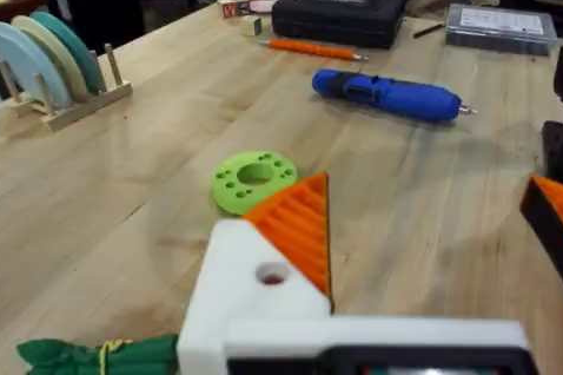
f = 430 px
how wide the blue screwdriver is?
Somewhere near 4.3cm.
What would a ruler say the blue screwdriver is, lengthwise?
Maybe 22.8cm.
